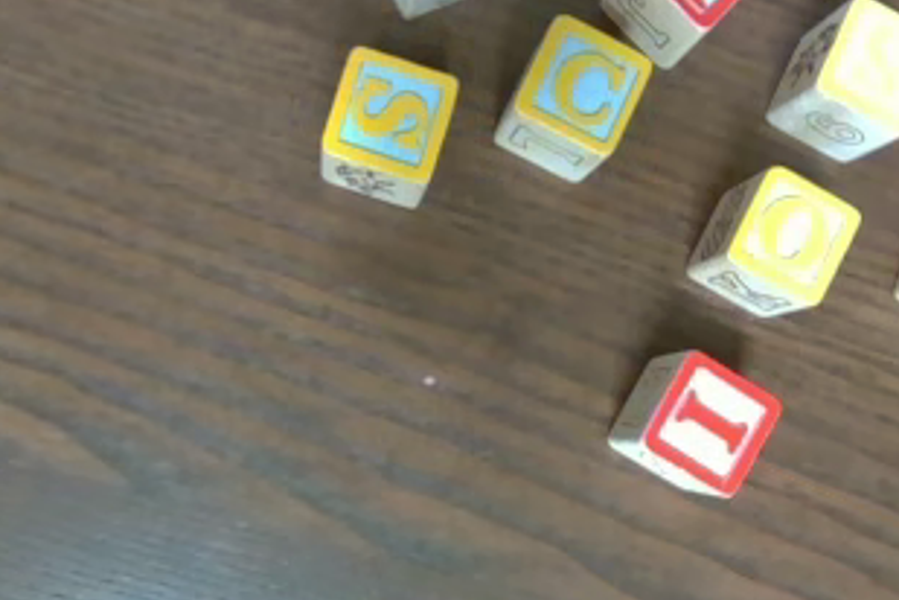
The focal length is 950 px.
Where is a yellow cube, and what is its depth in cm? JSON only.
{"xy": [391, 117], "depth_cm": 24.7}
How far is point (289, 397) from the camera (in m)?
0.276
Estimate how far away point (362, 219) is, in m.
0.277
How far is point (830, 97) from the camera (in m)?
0.257
